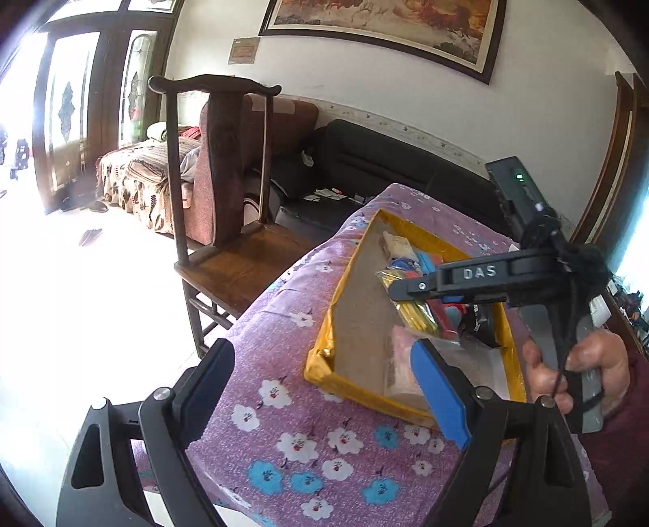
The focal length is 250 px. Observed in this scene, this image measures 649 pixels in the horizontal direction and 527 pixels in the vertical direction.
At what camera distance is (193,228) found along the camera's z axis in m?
1.36

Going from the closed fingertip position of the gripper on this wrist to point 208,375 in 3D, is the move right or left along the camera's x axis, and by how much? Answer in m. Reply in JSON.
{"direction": "left", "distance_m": 0.043}

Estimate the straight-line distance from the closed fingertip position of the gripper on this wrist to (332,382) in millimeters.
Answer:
51

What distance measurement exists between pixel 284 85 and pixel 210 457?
7.402ft

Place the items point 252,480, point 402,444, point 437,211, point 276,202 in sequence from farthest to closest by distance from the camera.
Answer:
point 276,202 → point 437,211 → point 402,444 → point 252,480

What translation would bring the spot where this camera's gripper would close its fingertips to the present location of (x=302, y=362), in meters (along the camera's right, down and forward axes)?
(-0.017, 0.040, 0.068)

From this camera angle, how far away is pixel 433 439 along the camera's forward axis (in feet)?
0.55

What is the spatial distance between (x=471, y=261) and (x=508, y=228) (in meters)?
1.70

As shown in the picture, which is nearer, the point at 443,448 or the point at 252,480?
the point at 252,480

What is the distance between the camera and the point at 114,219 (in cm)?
141.1

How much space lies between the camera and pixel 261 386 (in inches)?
6.68

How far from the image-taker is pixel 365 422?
0.17 m

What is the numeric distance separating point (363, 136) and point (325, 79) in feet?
2.04

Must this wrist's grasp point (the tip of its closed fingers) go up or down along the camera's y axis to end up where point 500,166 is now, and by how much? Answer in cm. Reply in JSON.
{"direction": "up", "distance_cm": 11.9}

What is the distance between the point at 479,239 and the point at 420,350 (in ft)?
2.18

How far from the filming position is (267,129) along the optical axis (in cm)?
70.5

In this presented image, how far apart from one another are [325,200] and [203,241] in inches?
30.45

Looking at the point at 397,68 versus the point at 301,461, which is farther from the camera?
the point at 397,68

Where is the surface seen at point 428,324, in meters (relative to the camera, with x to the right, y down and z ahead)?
(0.102, 0.050, 0.223)

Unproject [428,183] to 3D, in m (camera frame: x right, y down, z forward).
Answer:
(0.677, -0.576, 1.439)

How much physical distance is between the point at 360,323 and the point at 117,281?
142.0cm

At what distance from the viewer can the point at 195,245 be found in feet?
4.65

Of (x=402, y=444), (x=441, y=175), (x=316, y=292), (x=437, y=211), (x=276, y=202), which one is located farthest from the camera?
(x=441, y=175)

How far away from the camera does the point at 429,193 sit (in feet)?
4.67

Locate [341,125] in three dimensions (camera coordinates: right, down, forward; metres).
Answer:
(0.129, -1.021, 1.516)

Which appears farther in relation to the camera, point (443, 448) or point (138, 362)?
point (138, 362)

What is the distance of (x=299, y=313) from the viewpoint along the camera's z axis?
0.796 feet
